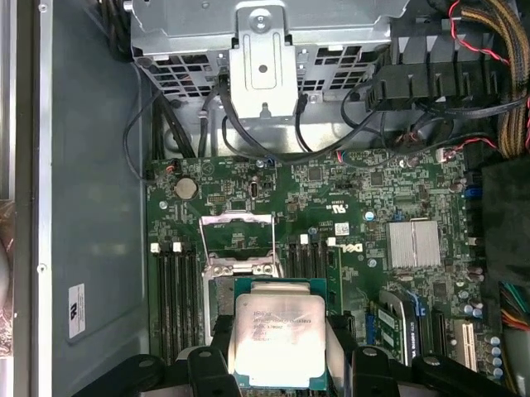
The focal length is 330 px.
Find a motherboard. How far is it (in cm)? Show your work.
Location: (379, 231)
Endpoints: (149, 255), (473, 265)
Size in pixels = √((473 − 149)² + (265 − 255)²) = 324 px
Real size ≈ 29.9 cm
Distance = focal length × real size ÷ size in pixels = 330 × 29.9 ÷ 324 = 30.5 cm
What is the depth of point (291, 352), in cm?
15.3
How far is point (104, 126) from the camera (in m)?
0.245
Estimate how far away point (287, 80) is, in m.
0.236
